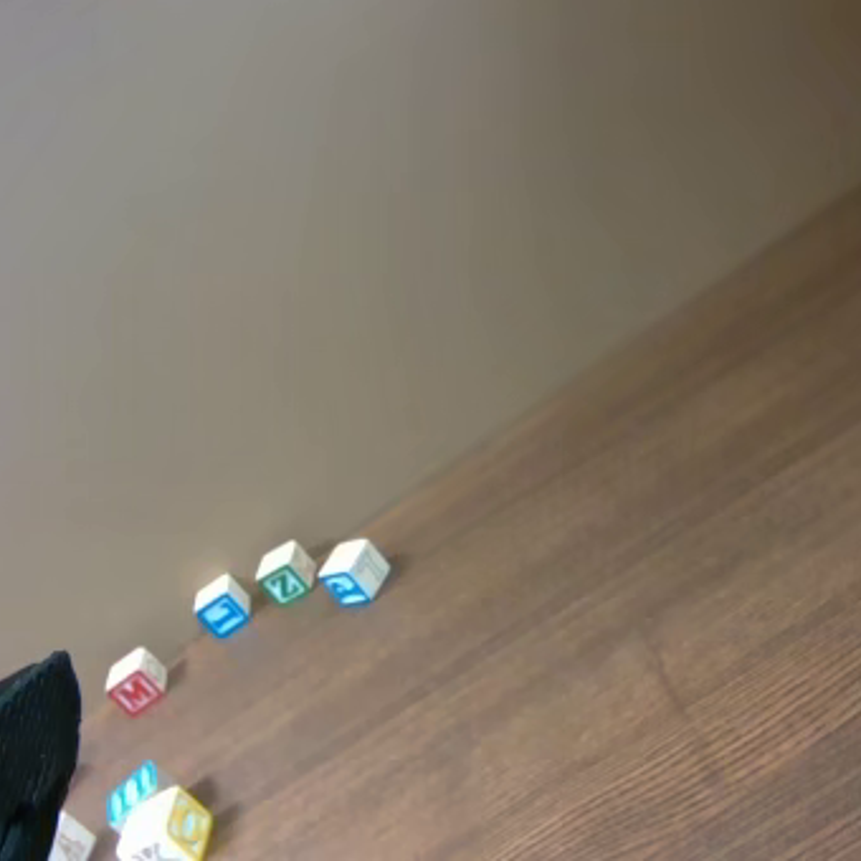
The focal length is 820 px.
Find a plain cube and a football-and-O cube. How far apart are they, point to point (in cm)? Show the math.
Plain cube: pixel (287, 571), depth ~ 60.0 cm
Football-and-O cube: pixel (168, 824), depth ~ 41.2 cm
Difference across the image ~ 9.2 cm
Depth difference = 60.0 - 41.2 = 18.8 cm
Straight-line distance = sqrt(difference across the image**2 + depth difference**2) = sqrt(9.2**2 + 18.8**2) = 20.9 cm
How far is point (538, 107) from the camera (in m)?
0.597
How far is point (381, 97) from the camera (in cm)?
57.4
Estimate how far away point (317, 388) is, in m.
0.619
